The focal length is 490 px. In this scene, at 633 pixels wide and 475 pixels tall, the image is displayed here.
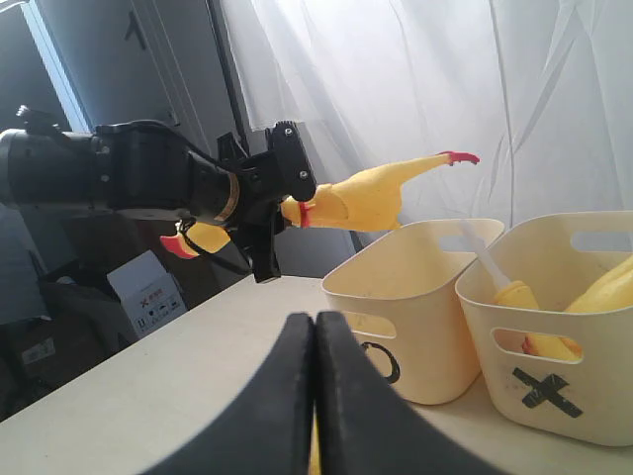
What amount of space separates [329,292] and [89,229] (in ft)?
5.51

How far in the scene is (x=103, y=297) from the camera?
169.1 cm

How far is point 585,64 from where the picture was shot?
68.9 centimetres

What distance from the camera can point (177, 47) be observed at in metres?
1.76

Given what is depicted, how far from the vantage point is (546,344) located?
451 millimetres

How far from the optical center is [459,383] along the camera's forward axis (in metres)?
0.55

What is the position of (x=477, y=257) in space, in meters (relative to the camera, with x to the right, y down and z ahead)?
(0.188, 0.048, 0.566)

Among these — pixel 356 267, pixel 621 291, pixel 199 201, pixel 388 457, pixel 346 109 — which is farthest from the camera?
pixel 346 109

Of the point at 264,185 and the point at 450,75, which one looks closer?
the point at 264,185

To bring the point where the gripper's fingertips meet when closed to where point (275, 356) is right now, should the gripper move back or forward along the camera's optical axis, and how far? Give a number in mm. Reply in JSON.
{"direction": "back", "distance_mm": 28}

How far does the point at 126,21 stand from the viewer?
1.93 m

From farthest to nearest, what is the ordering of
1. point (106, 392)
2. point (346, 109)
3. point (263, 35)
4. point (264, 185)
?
1. point (263, 35)
2. point (346, 109)
3. point (106, 392)
4. point (264, 185)

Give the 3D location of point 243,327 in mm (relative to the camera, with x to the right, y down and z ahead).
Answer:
(-131, 205, 902)

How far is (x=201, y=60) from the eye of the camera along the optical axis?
169.4 cm

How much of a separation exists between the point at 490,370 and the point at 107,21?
6.831 feet

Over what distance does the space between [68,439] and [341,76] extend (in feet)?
2.67

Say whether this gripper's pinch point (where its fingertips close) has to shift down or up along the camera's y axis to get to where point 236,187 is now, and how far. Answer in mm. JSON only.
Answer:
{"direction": "up", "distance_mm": 54}

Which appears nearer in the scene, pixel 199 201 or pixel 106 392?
pixel 199 201

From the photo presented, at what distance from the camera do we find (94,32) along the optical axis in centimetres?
212.4

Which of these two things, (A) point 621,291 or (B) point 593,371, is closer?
(B) point 593,371

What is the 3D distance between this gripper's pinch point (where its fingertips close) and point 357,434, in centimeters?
5.3

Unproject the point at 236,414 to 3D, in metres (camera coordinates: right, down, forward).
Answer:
(-0.012, 0.030, 0.074)

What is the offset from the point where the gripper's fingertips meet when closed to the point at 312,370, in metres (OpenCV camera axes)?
(0.000, -0.003, -0.028)

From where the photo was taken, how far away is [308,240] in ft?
4.83

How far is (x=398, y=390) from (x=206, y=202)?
0.35m

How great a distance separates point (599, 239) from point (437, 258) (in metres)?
0.22

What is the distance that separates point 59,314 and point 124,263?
2.052ft
